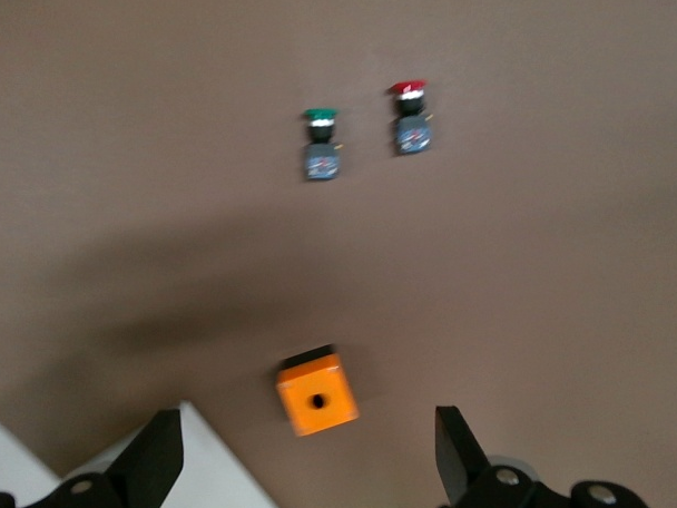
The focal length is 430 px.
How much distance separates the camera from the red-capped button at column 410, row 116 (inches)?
about 19.5 in
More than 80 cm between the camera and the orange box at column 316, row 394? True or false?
false
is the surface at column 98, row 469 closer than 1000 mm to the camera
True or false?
true
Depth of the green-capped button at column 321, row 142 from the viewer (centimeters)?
about 50.0 cm
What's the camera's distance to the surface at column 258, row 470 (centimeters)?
about 61.0 cm
